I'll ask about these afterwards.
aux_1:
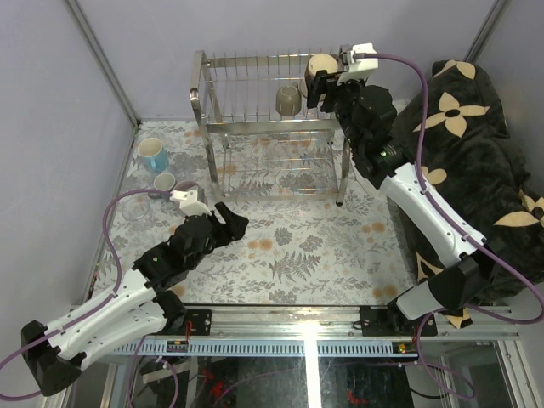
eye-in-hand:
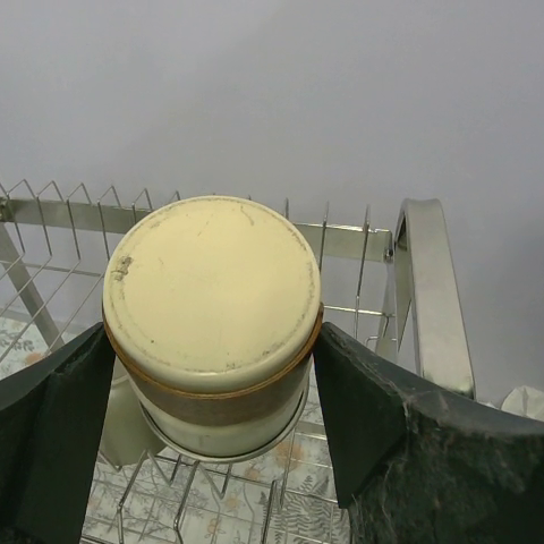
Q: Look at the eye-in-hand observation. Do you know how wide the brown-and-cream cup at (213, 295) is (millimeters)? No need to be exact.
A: approximately 58 millimetres
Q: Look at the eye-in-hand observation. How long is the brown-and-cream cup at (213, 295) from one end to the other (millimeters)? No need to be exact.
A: approximately 87 millimetres
